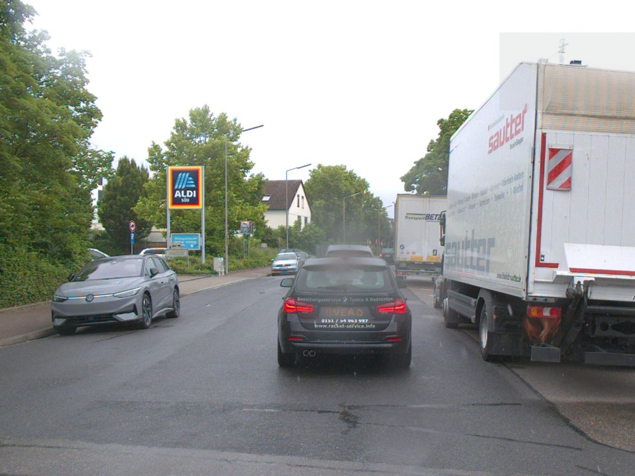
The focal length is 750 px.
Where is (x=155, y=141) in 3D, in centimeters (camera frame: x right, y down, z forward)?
(-1187, -673, 5555)

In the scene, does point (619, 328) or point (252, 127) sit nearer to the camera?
point (619, 328)

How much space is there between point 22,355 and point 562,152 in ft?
28.0

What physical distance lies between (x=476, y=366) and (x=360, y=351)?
1.98m

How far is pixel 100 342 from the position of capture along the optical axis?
1304 cm

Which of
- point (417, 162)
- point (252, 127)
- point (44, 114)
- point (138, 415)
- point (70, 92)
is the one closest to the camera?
point (138, 415)

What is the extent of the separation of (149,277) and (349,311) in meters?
8.30

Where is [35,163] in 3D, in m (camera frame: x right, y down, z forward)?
(-8.76, -2.22, 23.63)

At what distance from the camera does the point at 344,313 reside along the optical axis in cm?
892

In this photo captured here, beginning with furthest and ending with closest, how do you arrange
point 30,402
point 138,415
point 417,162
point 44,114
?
1. point 417,162
2. point 44,114
3. point 30,402
4. point 138,415

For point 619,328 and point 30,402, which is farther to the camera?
point 619,328

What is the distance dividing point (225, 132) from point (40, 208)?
113 feet

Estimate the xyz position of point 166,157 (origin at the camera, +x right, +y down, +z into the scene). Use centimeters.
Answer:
(-1116, -568, 5586)

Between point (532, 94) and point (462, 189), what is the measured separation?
16.3 feet

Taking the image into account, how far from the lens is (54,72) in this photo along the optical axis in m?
27.8

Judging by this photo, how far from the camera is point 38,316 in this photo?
17993 mm

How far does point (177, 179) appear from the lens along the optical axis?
45.3 meters

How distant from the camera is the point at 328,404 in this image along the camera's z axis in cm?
877

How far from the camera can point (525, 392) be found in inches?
331

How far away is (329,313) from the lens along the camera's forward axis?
28.8 ft

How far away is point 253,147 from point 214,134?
12.4ft

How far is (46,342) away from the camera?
44.3 feet

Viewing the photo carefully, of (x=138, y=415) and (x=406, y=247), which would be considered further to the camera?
(x=406, y=247)
